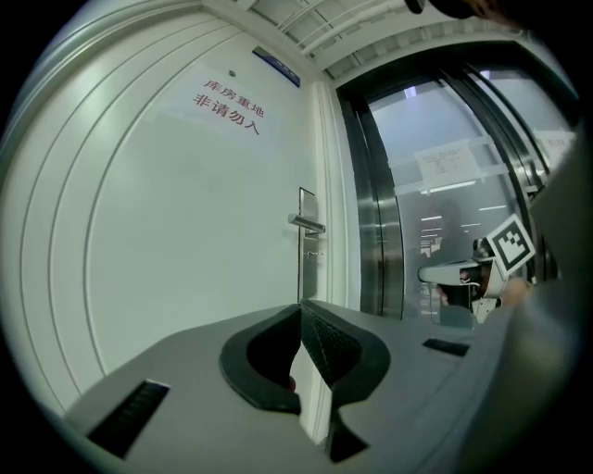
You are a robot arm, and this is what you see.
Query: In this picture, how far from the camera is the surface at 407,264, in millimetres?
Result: approx. 586mm
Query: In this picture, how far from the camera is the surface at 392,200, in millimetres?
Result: approx. 670mm
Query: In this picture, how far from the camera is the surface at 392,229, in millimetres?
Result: approx. 655mm
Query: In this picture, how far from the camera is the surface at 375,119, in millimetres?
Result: approx. 768mm
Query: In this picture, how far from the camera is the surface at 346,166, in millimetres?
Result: approx. 660mm
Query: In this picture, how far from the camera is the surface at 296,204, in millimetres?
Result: approx. 399mm
